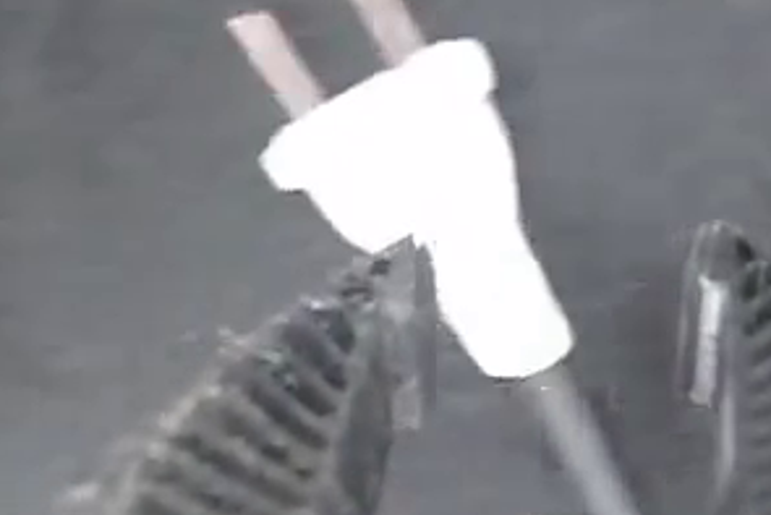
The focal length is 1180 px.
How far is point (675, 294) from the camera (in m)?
0.145
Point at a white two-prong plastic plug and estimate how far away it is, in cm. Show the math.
Pixel: (403, 155)
Opposite edges: (314, 202), (509, 145)
Size in the image = √((509 − 314)² + (202 − 145)²) = 203 px
Physical size ≈ 2.3 cm
Distance = focal length × physical size / size in the image = 1180 × 2.3 / 203 = 13.4 cm
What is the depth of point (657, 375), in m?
0.148
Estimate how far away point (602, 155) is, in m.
0.139
